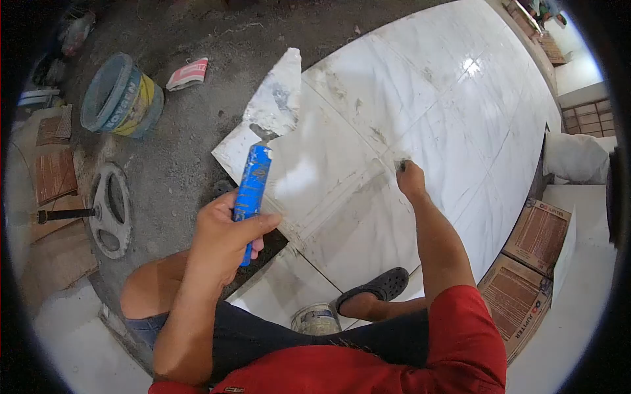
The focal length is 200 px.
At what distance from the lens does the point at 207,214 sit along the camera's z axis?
20.6cm

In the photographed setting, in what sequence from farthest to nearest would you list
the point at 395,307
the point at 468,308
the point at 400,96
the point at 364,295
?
the point at 400,96
the point at 364,295
the point at 395,307
the point at 468,308

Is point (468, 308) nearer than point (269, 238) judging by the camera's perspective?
Yes

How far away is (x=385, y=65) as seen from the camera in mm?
619

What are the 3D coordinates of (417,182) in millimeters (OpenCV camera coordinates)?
(263, -38, 466)

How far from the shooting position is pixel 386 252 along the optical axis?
64.9 cm

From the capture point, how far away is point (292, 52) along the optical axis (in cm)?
26.6

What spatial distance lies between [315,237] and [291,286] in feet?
0.622

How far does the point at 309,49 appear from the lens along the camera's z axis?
623 mm

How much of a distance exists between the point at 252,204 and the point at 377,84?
643mm

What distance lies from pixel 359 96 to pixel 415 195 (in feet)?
1.288

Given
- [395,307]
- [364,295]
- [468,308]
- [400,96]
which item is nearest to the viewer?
[468,308]

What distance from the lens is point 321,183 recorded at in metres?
0.632

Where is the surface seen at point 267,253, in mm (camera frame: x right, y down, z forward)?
(-151, 184, 639)

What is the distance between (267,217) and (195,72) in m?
0.789

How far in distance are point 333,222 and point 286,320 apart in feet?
1.310

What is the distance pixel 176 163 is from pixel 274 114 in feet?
1.880

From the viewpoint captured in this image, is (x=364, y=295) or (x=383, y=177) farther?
(x=383, y=177)

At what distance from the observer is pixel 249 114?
28.2 cm

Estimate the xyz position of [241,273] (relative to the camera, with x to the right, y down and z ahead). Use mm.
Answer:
(-255, 269, 651)

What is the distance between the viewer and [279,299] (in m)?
0.634

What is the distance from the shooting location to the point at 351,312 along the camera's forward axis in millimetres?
553

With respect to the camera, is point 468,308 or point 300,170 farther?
point 300,170
